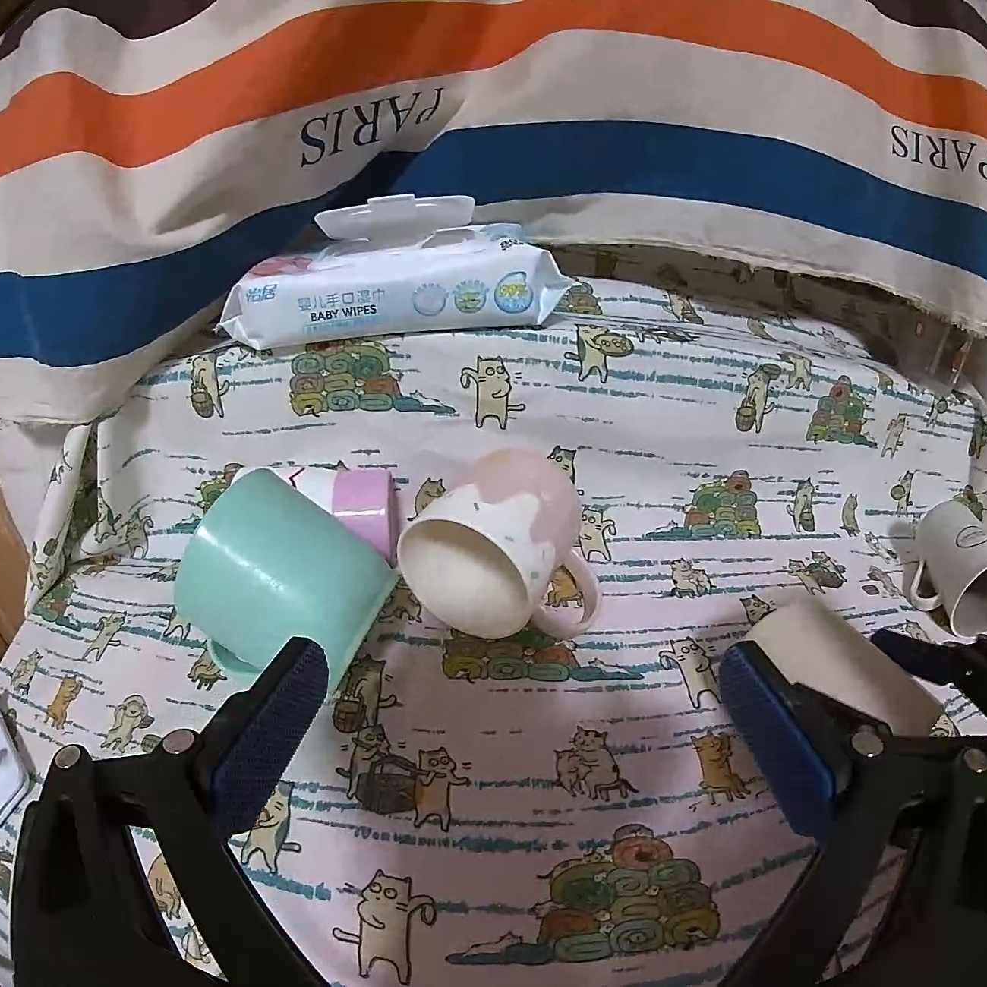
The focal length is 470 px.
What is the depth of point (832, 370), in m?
0.309
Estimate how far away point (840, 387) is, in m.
0.315
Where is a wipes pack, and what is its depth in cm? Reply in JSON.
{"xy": [402, 265], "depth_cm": 23.8}
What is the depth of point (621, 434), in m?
0.321
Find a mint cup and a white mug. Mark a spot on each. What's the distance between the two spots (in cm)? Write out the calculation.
Mint cup: pixel (271, 570), depth: about 17.9 cm
White mug: pixel (477, 556), depth: about 26.4 cm
Difference across the image: about 8.3 cm
Depth difference = 26.4 - 17.9 = 8.5 cm
Total distance = sqrt(difference across the image^2 + depth difference^2) = sqrt(8.3^2 + 8.5^2) = 11.9 cm
